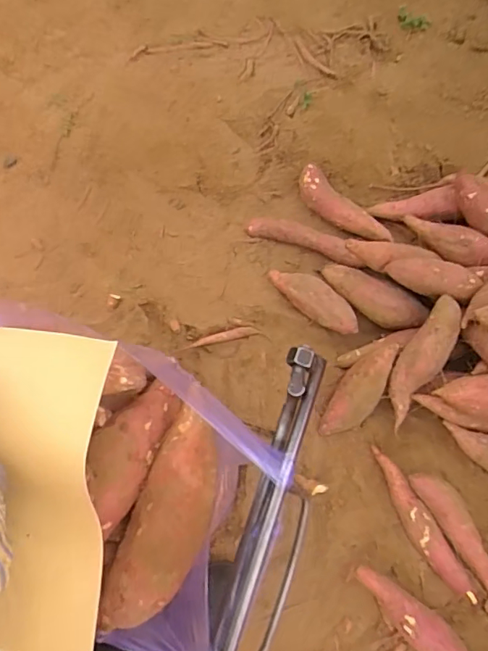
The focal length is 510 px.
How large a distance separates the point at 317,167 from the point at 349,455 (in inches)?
24.86

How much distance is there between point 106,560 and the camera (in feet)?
1.396

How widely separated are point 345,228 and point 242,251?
8.83 inches

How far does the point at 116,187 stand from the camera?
3.982ft

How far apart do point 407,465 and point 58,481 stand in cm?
76.8

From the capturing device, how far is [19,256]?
47.04 inches

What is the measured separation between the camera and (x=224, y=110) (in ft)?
4.121

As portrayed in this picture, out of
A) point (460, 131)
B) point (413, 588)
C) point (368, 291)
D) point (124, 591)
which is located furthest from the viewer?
point (460, 131)

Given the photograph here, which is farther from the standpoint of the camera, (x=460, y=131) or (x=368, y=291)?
(x=460, y=131)

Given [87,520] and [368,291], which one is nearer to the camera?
[87,520]

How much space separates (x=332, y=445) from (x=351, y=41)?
0.998m

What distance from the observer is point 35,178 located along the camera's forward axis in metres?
1.263

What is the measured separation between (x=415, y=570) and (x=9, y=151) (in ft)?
4.386

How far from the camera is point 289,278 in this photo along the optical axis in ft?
3.385

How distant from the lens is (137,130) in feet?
4.111

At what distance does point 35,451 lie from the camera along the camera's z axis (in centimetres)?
34.2

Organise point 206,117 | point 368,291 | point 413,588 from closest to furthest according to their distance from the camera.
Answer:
point 413,588
point 368,291
point 206,117

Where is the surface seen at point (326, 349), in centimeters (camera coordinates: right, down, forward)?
(17.0, 4.8, 104.0)

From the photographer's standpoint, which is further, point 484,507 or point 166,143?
point 166,143

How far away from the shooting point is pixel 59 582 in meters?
0.335

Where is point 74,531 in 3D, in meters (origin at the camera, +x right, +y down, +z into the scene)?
(-0.114, 0.138, 0.341)

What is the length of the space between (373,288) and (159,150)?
62.4cm

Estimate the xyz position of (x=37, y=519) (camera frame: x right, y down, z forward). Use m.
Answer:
(-0.140, 0.131, 0.345)
